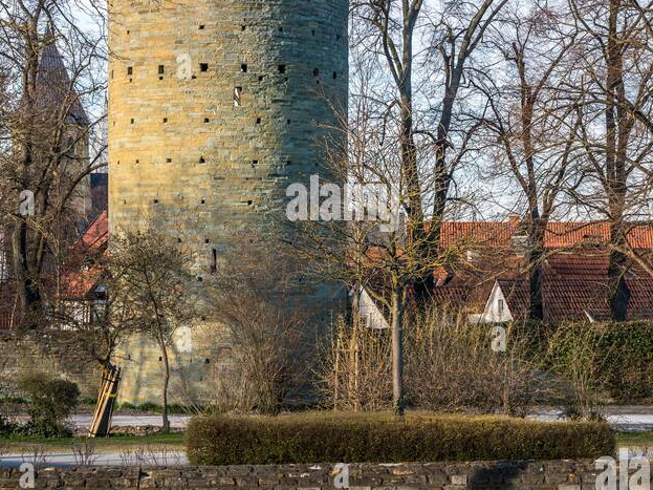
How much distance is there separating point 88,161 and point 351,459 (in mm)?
30222

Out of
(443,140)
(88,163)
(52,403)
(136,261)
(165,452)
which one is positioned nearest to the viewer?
(165,452)

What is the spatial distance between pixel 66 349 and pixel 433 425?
18.4 m

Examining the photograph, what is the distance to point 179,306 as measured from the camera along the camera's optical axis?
28.8 metres

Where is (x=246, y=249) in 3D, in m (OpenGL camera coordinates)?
(-1.78, -0.09, -29.34)

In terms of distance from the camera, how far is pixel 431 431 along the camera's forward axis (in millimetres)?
14318

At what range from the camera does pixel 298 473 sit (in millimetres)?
13599

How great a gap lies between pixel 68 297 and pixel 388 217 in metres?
15.1

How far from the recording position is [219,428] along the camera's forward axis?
46.7 ft

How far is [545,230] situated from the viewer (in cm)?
2994

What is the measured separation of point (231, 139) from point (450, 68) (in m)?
10.8

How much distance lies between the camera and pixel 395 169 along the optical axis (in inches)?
790

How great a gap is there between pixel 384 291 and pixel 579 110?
7592 millimetres

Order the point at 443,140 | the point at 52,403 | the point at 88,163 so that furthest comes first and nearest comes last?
the point at 88,163 > the point at 443,140 > the point at 52,403

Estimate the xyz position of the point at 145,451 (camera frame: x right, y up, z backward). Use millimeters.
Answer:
(-2658, -3027, -19281)

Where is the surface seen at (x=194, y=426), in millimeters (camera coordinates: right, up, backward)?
(-1430, -1963, -14233)

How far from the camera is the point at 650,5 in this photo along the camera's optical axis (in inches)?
1105

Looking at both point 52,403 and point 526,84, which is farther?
point 526,84

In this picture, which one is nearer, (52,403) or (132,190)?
(52,403)

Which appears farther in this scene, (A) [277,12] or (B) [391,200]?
(A) [277,12]

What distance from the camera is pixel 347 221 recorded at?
2055 cm

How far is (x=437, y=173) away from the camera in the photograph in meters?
22.9

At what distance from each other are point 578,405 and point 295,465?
1027cm
